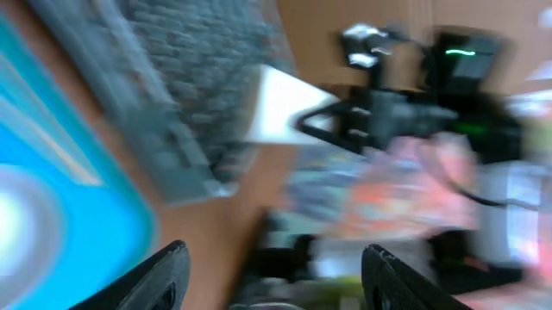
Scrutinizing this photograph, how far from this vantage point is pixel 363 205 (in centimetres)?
99.9

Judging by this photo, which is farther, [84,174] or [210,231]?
[210,231]

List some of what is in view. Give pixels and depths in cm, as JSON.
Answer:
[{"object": "teal tray", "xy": [60, 181], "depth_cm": 30.5}, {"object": "rack", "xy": [163, 94], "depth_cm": 32.9}]

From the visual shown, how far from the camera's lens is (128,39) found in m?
0.295

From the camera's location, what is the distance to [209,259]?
0.501 meters

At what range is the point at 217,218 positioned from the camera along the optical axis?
1.760 ft

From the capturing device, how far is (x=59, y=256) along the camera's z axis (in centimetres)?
29.3

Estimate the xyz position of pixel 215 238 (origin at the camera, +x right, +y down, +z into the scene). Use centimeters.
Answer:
(-11.6, 15.4, 52.4)

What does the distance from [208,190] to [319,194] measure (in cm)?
70.4

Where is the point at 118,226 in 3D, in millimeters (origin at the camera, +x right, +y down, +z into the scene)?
(-203, 91, 357)

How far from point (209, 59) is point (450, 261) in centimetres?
55.1

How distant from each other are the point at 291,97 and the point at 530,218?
33.6cm

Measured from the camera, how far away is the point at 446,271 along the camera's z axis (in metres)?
0.427

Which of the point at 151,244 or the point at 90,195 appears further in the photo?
the point at 151,244

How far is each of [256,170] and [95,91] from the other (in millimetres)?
403

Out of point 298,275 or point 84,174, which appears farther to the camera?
point 298,275

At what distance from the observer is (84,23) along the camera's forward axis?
298mm

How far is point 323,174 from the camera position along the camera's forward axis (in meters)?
1.047
